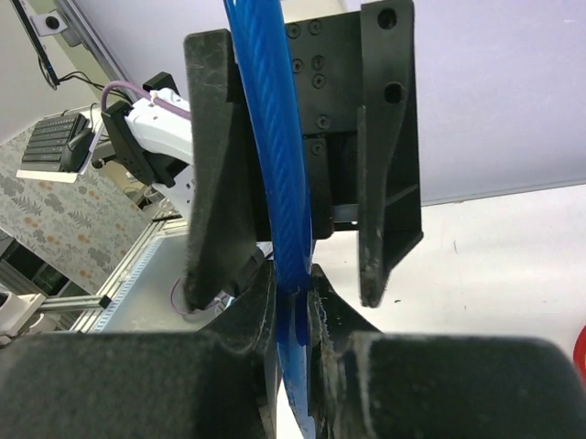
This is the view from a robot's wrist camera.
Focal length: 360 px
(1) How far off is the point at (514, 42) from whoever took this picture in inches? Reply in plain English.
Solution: Maybe 22.8 inches.
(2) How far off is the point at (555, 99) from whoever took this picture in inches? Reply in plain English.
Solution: Maybe 24.6 inches.
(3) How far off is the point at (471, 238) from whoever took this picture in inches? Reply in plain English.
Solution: Maybe 25.7 inches.
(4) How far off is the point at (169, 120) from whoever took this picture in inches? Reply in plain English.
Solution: Maybe 14.7 inches.
